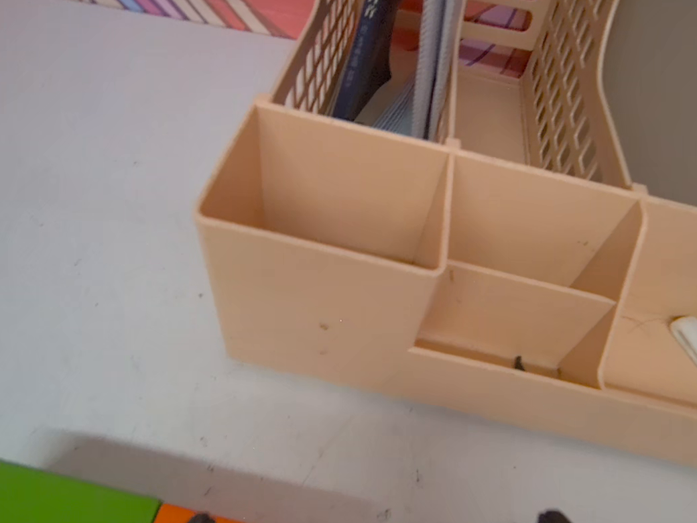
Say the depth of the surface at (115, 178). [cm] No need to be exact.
29 centimeters
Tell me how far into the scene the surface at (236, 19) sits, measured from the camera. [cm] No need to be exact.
44 centimeters
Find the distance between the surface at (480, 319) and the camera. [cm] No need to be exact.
20 centimeters
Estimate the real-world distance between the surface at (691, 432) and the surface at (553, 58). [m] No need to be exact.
0.25 meters
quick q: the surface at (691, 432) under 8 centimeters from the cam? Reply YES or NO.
NO
